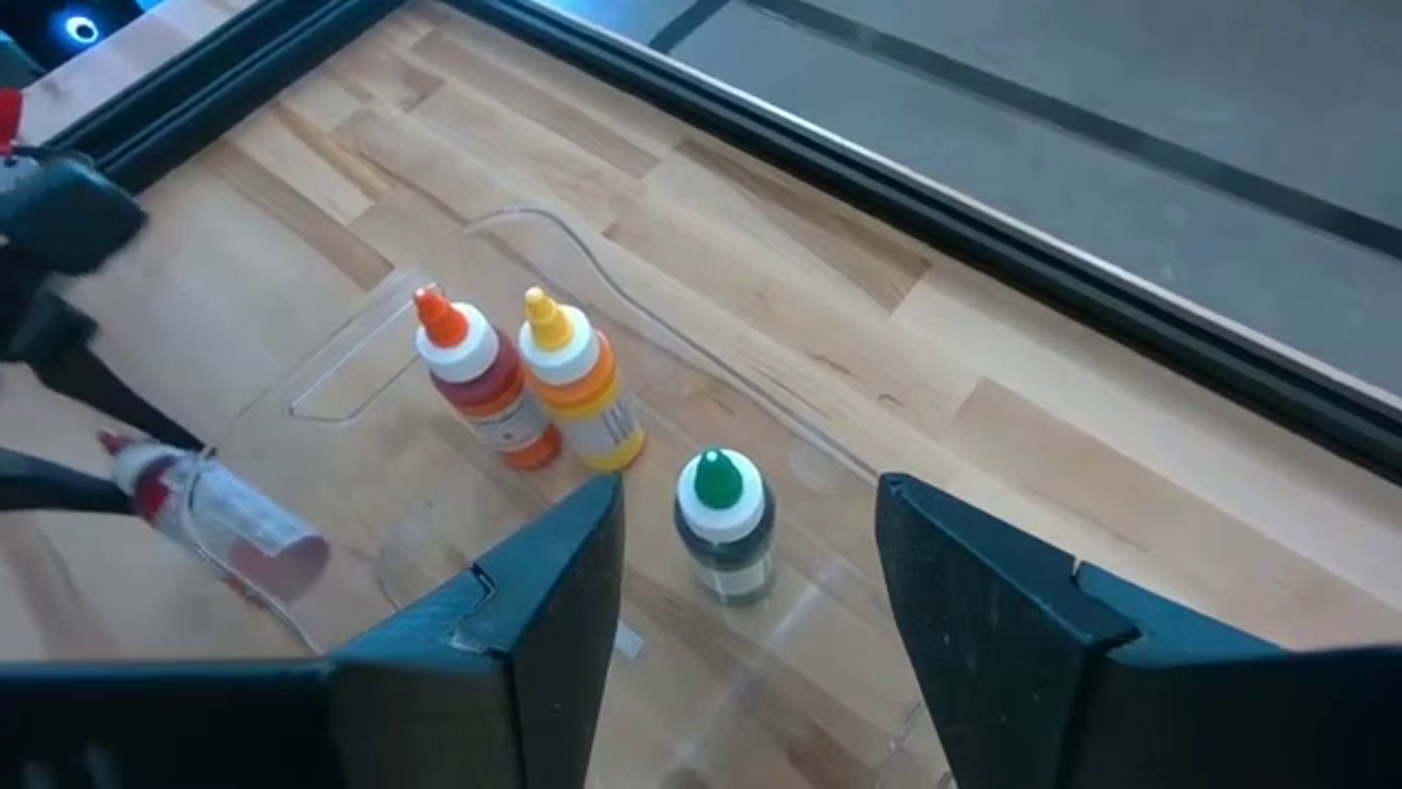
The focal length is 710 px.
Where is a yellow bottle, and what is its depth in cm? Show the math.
Position in the image: (566, 351)
Edge pixels: (538, 394), (615, 362)
Apparent size = sqrt((615 - 538)**2 + (394 - 362)**2) = 83 px
Physical size ~ 3.2 cm
Depth = focal length * physical size / apparent size = 710 * 3.2 / 83 = 27.4 cm
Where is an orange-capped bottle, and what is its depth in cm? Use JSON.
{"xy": [469, 353], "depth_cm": 26.4}
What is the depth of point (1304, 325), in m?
1.26
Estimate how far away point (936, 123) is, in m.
1.59
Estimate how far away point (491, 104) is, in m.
0.47
